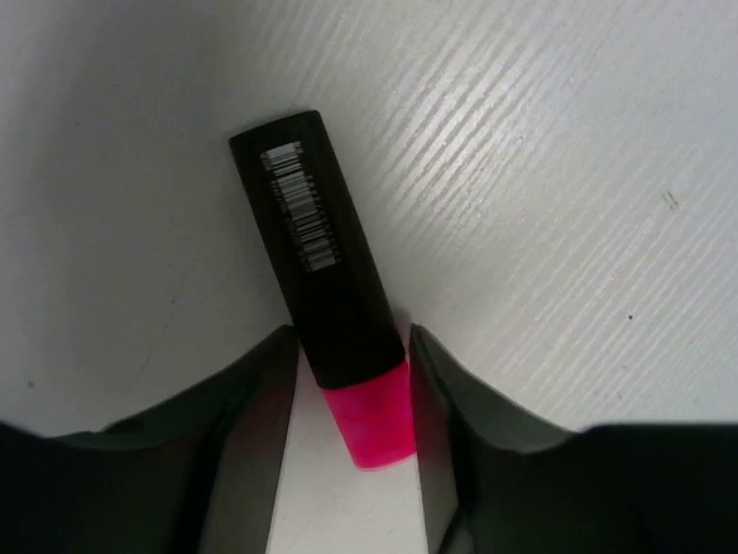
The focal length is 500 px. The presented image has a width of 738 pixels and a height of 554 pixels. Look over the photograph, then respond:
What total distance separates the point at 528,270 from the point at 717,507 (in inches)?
4.87

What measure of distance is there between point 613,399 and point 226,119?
15.4 centimetres

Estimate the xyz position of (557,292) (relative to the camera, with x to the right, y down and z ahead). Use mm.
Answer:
(59, 5, 154)

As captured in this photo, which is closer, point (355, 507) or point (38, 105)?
point (38, 105)

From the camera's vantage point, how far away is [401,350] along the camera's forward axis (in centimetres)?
13.8

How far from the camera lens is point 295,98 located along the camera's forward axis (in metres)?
0.13

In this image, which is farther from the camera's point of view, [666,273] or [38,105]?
[666,273]

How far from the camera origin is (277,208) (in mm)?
122

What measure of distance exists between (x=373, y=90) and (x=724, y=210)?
11.4 cm

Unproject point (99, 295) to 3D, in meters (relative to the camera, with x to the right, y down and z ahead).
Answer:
(-0.076, 0.005, 0.139)

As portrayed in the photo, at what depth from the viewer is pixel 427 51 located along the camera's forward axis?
12.6 cm

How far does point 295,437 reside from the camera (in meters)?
0.16

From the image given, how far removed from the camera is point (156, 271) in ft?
0.45

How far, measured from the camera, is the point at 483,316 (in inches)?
6.06

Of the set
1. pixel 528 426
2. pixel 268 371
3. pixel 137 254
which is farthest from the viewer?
pixel 137 254

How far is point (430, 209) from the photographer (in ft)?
0.46

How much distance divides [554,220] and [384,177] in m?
0.05

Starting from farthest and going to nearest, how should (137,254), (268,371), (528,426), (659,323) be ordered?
1. (659,323)
2. (137,254)
3. (268,371)
4. (528,426)

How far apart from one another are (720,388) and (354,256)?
0.15 metres

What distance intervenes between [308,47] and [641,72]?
9.0cm

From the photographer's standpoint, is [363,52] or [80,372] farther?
[80,372]

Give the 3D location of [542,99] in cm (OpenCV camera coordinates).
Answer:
(4.7, -4.8, 13.3)

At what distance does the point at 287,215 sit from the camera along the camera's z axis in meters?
0.12
